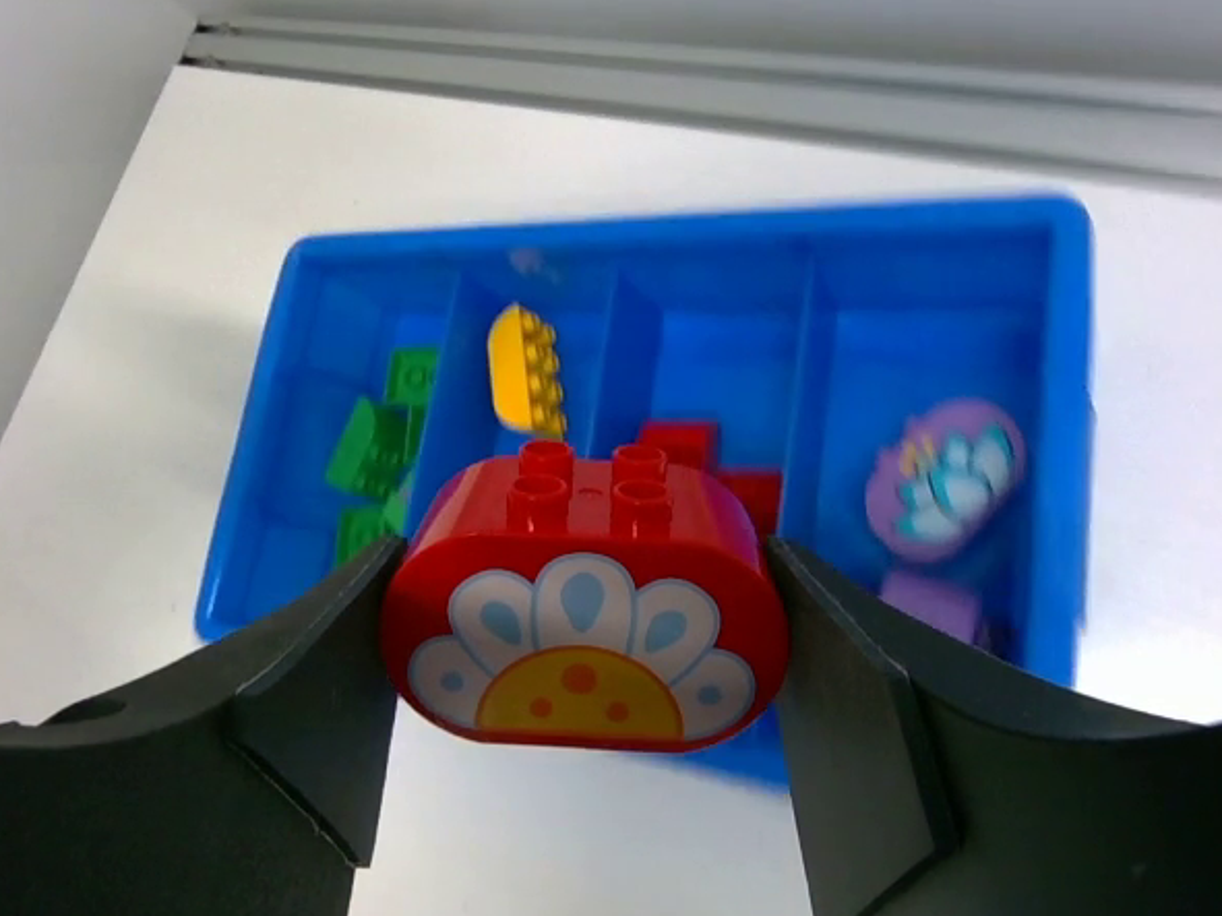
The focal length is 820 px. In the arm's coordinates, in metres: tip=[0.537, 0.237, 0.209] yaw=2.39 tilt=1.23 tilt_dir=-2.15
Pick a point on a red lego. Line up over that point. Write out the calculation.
Red lego: at (584, 608)
Where the gripper would land: (584, 558)
Error right in the image ≈ 0.012 m
Error up in the image ≈ -0.012 m
Image right, in the arm's axes = (cos(yaw), sin(yaw)) = (cos(2.39), sin(2.39)) = (-0.731, 0.683)
Image up, in the arm's axes = (-sin(yaw), cos(yaw)) = (-0.683, -0.731)
Move = error right · image right + error up · image up = 0.012 · (-0.731, 0.683) + (-0.012) · (-0.683, -0.731) = (-0.001, 0.017) m
New position = tip + move = (0.537, 0.237) + (-0.001, 0.017) = (0.536, 0.254) m
Length of the move = √((-0.001)² + 0.017²) = 0.017 m
Lined up before the move (within 0.02 m)? 0.017 < 0.02, so yes
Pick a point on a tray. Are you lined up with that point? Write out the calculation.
Tray: at (327, 278)
Where the gripper would land: (584, 558)
Error right in the image ≈ -0.214 m
Error up in the image ≈ 0.187 m
Image right, in the arm's axes = (cos(yaw), sin(yaw)) = (cos(2.39), sin(2.39)) = (-0.731, 0.683)
Image up, in the arm's axes = (-sin(yaw), cos(yaw)) = (-0.683, -0.731)
Move = error right · image right + error up · image up = -0.214 · (-0.731, 0.683) + 0.187 · (-0.683, -0.731) = (0.029, -0.283) m
New position = tip + move = (0.537, 0.237) + (0.029, -0.283) = (0.566, -0.046) m
Length of the move = √(0.029² + (-0.283)²) = 0.284 m
Lined up (within 0.02 m)? 0.284 ≥ 0.02, so no
